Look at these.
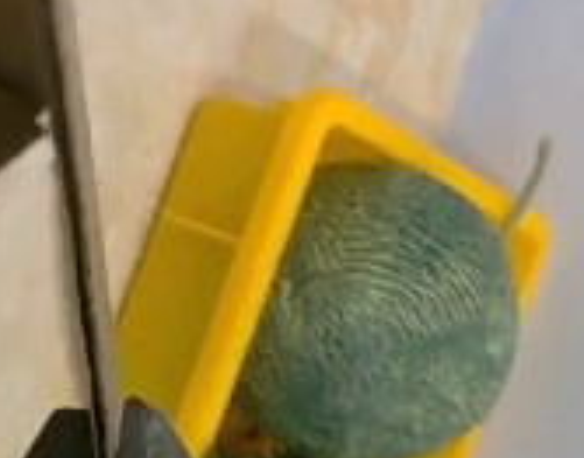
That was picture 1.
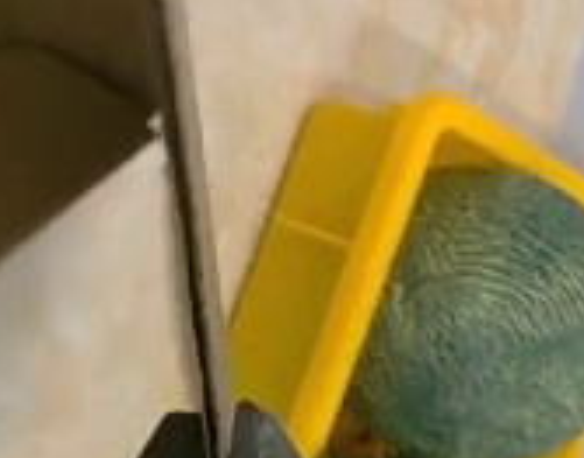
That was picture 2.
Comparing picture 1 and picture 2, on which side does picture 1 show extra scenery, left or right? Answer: right
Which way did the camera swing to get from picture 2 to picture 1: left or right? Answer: right
